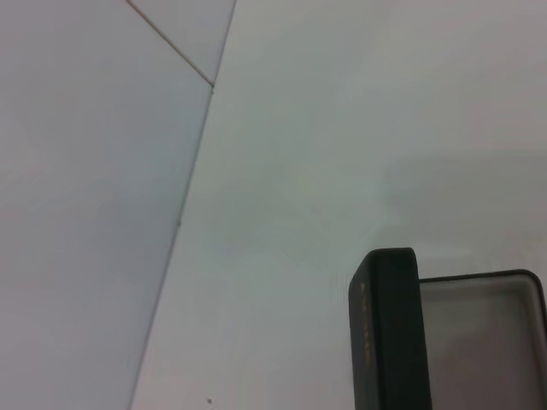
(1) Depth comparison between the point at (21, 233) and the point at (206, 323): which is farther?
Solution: The point at (206, 323).
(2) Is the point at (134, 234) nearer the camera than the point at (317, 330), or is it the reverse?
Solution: The point at (317, 330).
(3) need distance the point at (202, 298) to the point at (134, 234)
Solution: Approx. 6.8 cm.
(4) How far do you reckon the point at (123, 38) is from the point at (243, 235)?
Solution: Approx. 16.6 cm.
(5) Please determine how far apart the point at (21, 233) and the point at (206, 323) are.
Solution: Approx. 13.7 cm.
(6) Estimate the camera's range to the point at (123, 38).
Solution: Approx. 37.5 cm.
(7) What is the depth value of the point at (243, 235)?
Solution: Approx. 38.9 cm.
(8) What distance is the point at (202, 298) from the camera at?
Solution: Approx. 38.3 cm.
